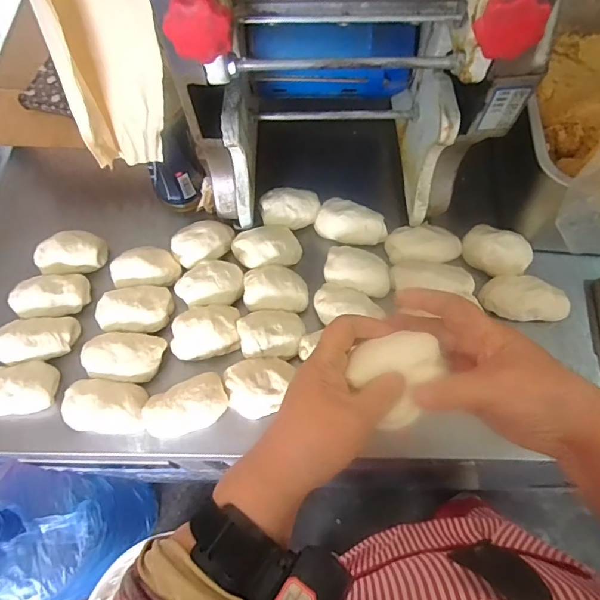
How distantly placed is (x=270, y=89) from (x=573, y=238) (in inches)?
14.60

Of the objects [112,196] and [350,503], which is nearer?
[112,196]

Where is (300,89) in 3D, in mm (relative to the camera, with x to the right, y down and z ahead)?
(1, -250, 539)

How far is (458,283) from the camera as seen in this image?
0.523m

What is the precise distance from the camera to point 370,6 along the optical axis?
374mm

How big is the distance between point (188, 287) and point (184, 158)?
159 mm

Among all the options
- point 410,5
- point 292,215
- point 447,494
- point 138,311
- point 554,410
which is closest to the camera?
point 554,410

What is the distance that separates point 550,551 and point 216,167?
1.571ft

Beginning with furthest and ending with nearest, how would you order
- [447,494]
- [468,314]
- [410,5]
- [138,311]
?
[447,494] → [138,311] → [410,5] → [468,314]

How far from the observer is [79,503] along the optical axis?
0.834 m

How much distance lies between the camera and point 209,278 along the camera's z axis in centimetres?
52.4

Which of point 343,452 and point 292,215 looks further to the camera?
point 292,215

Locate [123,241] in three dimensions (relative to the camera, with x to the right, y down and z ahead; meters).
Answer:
(-0.234, -0.077, 0.601)

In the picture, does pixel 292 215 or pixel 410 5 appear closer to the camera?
pixel 410 5

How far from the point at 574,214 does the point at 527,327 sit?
0.160 metres

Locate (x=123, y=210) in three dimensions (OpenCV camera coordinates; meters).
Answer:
(-0.239, -0.122, 0.616)

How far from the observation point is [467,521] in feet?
1.318

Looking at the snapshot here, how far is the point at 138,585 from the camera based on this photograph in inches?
9.97

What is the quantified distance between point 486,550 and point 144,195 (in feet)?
1.822

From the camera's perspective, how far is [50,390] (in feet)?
1.612

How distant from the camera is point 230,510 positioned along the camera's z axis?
0.884 feet

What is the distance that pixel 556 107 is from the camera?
52.8 cm

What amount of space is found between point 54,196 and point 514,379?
627 millimetres
